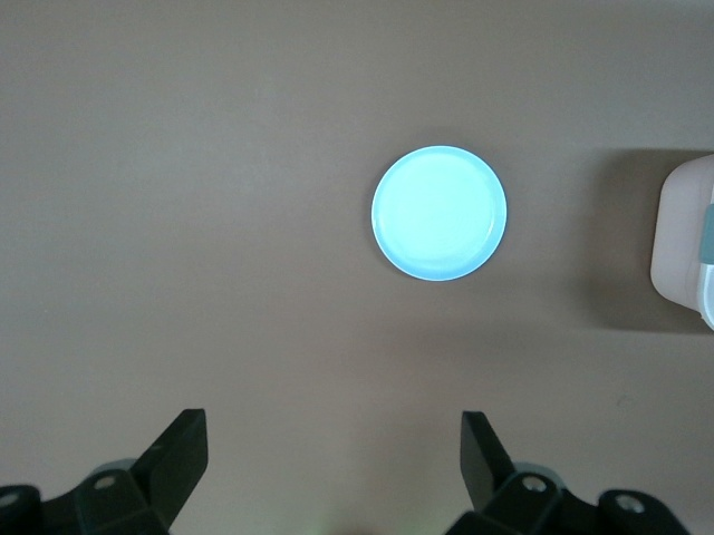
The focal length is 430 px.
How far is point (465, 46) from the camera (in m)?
0.585
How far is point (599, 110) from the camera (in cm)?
59.0
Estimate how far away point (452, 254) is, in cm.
61.8
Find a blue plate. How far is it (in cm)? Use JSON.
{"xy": [438, 213], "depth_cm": 61.2}
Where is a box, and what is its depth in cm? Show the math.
Location: (683, 256)
Endpoints: (682, 164), (682, 305)
Size in the image = 305 − 164 = 141 px
Actual size ≈ 18.4 cm
Depth = focal length × actual size ÷ size in the image = 430 × 18.4 ÷ 141 = 56.1 cm
